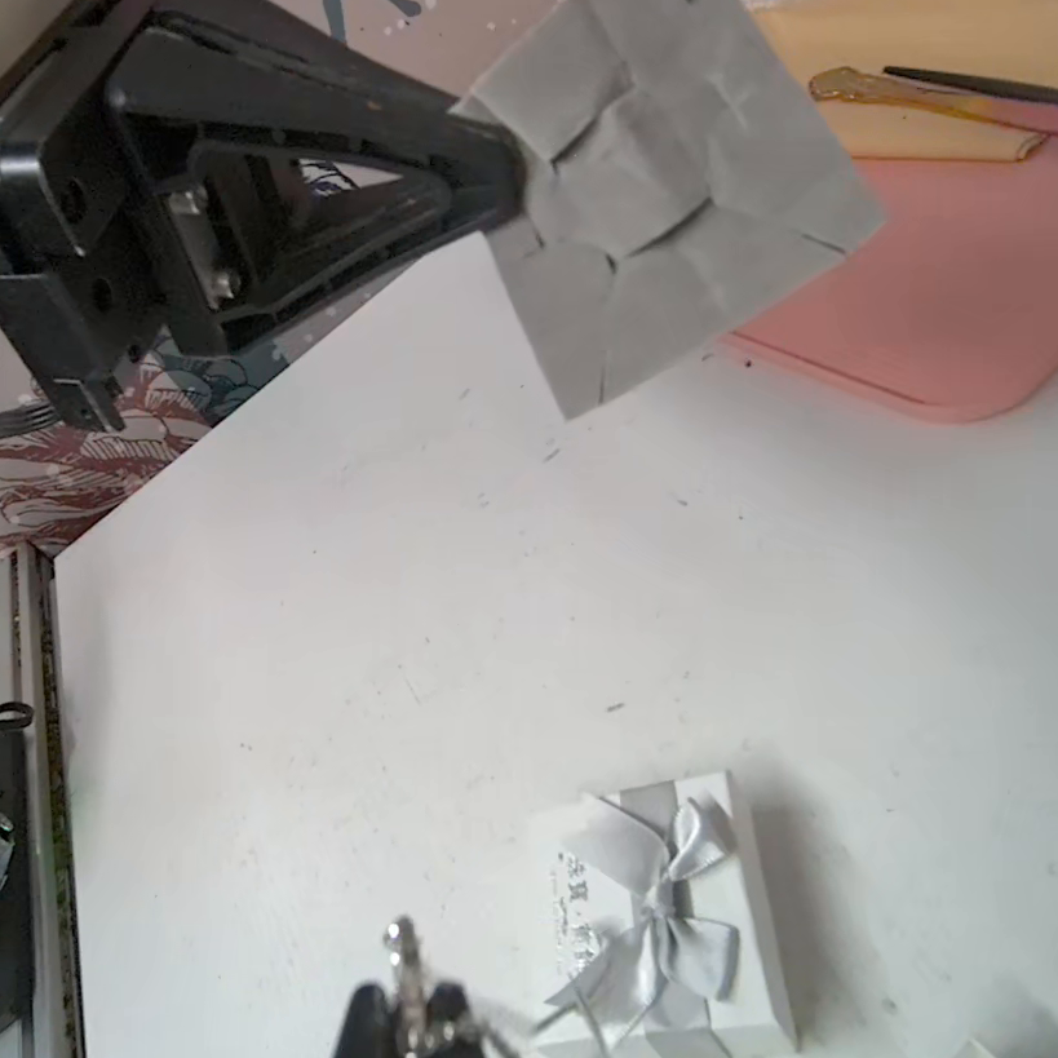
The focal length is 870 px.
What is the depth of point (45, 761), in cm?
56.8
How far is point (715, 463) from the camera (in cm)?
42.3
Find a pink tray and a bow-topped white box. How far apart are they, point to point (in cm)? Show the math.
Pink tray: pixel (1012, 253), depth: about 40.2 cm
Bow-topped white box: pixel (659, 882), depth: about 27.4 cm
Offset in the image plane: about 29.9 cm
Depth offset = 40.2 - 27.4 = 12.8 cm
Straight-line distance = sqrt(offset in the image plane^2 + depth offset^2) = sqrt(29.9^2 + 12.8^2) = 32.5 cm
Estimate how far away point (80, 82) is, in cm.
16.6
